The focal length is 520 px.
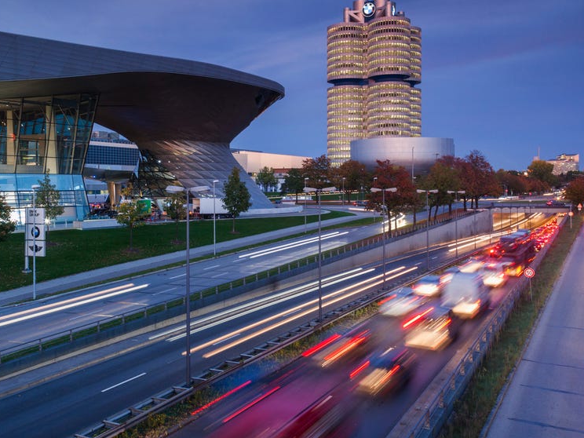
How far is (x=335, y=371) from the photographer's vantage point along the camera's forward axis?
20254mm

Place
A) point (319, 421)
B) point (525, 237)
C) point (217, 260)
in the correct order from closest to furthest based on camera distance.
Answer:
point (319, 421), point (217, 260), point (525, 237)

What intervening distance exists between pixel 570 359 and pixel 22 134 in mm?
61091

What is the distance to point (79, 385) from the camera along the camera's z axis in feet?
61.3

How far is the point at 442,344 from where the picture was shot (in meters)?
24.8

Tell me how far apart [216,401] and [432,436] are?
259 inches

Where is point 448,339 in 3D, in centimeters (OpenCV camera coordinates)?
(717, 556, 2568)

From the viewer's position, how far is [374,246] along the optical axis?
56.5 metres

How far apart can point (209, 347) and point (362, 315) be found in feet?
31.7

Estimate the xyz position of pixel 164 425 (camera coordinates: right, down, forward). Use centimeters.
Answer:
(-369, 592, 1502)

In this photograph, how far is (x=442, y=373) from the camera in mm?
19606

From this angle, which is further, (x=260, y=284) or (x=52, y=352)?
(x=260, y=284)

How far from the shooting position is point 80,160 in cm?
6560

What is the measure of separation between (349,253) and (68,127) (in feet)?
128

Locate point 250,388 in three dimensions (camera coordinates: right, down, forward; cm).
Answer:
(-148, 577, 1811)

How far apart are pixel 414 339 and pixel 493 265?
20.9 meters

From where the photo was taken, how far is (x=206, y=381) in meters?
18.1

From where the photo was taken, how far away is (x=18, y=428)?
15.0 metres

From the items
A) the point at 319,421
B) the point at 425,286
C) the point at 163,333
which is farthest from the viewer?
the point at 425,286

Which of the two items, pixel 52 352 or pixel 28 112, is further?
pixel 28 112

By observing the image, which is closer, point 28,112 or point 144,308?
point 144,308

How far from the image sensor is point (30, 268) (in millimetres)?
38950

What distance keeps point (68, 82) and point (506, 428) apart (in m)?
55.7
